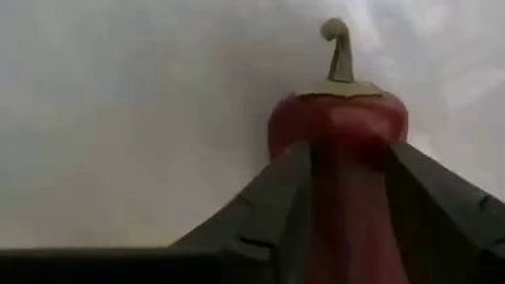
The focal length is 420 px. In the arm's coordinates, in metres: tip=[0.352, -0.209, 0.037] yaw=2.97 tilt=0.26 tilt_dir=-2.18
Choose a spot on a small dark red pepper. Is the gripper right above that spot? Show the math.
Small dark red pepper: at (336, 128)
Spot straight below the gripper: (348, 161)
Offset right in the image ≈ -0.005 m
Offset up in the image ≈ 0.010 m
Image right, in the arm's axes = (cos(yaw), sin(yaw)) = (cos(2.97), sin(2.97)) = (-0.985, 0.171)
Image up, in the arm's axes = (-sin(yaw), cos(yaw)) = (-0.171, -0.985)
Move = offset right · image right + offset up · image up = -0.005 · (-0.985, 0.171) + 0.010 · (-0.171, -0.985) = (0.003, -0.011) m
Target = tip + move = (0.352, -0.209) + (0.003, -0.011) = (0.355, -0.220) m
Distance to move = √(0.003² + (-0.011)²) = 0.011 m
Lined up (within 0.02 m)? 0.011 < 0.02, so yes
